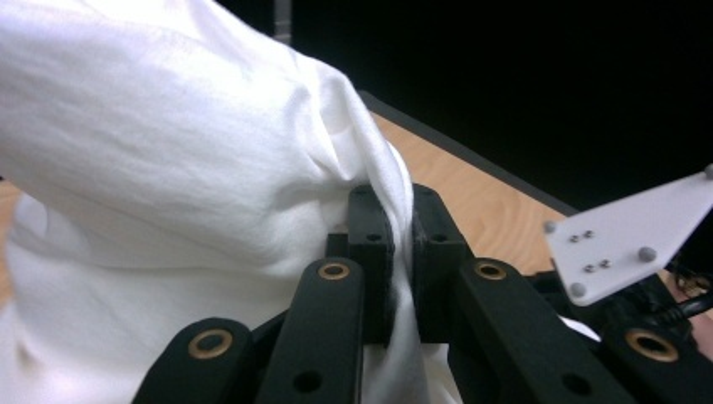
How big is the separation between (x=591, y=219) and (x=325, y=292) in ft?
0.62

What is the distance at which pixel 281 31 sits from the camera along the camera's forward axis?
246.0 centimetres

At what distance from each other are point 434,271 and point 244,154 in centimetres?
5.9

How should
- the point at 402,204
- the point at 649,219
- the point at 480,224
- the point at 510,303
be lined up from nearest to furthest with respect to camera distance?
the point at 510,303 → the point at 402,204 → the point at 649,219 → the point at 480,224

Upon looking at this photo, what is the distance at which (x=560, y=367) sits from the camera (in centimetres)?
4.7

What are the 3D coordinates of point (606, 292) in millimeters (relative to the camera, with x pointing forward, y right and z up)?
(169, 118, -42)

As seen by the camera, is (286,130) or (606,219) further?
(606,219)

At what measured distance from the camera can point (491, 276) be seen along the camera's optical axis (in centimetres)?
6.9

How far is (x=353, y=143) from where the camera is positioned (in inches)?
3.95

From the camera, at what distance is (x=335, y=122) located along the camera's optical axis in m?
0.10

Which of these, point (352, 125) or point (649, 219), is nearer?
point (352, 125)

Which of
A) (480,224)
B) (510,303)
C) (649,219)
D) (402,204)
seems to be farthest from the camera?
(480,224)

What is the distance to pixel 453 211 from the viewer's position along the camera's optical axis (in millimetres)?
405

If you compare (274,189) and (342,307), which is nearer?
(342,307)

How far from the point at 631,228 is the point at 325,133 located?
167mm

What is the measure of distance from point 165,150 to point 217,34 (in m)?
0.04

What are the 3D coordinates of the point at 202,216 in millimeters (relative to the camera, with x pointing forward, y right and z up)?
(100, -42, -4)

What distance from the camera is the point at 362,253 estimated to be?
7.6cm

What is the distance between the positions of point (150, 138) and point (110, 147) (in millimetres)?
11

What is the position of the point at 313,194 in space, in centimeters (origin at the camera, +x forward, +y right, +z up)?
(10.7, -1.2, 0.2)

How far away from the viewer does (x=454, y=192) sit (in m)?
0.43

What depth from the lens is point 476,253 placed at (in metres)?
0.36

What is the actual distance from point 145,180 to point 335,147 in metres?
0.05
